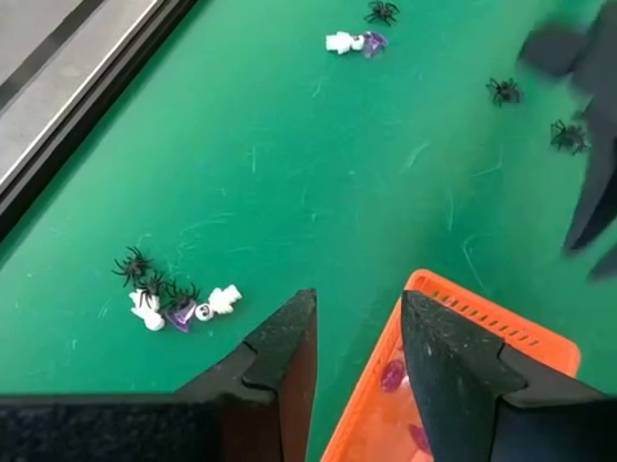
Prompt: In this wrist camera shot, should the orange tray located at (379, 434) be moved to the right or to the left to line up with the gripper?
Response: Left

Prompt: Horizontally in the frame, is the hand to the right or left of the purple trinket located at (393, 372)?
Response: Left

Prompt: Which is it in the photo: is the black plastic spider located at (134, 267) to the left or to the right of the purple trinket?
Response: Left

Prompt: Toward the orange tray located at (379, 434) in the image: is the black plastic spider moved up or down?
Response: Down

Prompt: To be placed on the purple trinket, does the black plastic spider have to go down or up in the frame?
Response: Down

